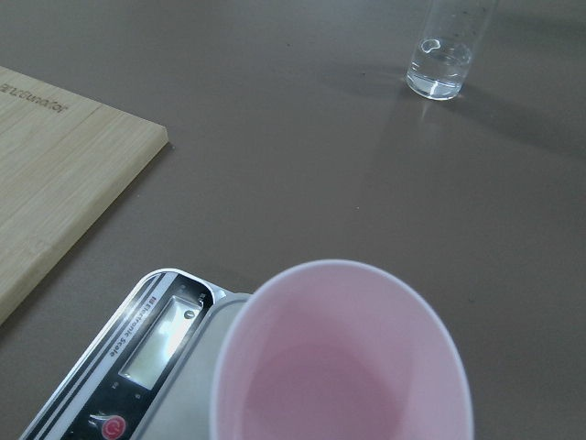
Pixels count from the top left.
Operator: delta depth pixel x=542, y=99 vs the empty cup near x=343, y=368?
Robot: 30.1 cm
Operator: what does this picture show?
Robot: a pink cup and an electronic scale on a dark surface, with a wooden board and a clear container of liquid further back.
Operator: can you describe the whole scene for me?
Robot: a pink cup sits in the foreground, by a digital scale with a small display and a red power button. there's a light wooden board on the left and a clear container with some clear liquid near the top right. everything is on a plain brownish-grey surface.
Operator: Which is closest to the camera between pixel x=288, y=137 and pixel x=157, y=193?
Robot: Pixel x=157, y=193
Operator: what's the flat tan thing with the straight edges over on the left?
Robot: a wooden board
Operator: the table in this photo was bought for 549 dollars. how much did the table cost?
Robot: 549 dollars
